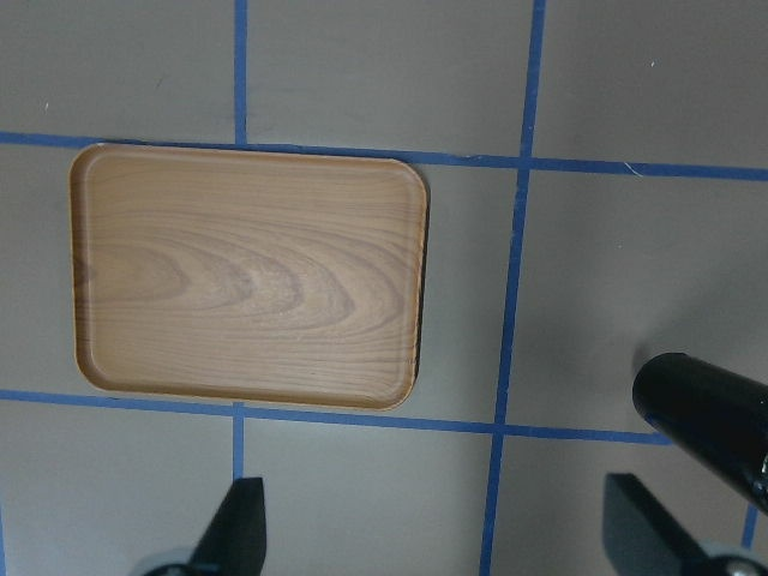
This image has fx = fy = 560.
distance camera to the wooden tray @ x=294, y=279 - 19.5 inches
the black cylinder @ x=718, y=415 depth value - 14.8 inches
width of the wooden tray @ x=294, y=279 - 12.1 inches
